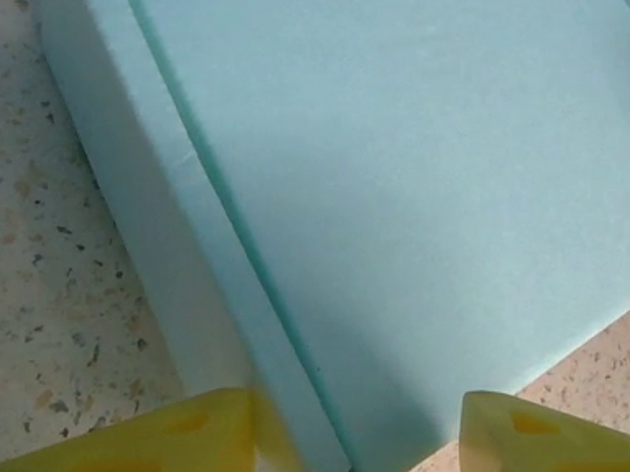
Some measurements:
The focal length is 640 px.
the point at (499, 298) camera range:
4.6 inches
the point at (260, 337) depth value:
3.7 inches
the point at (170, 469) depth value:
2.8 inches
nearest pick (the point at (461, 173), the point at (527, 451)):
The point at (527, 451)
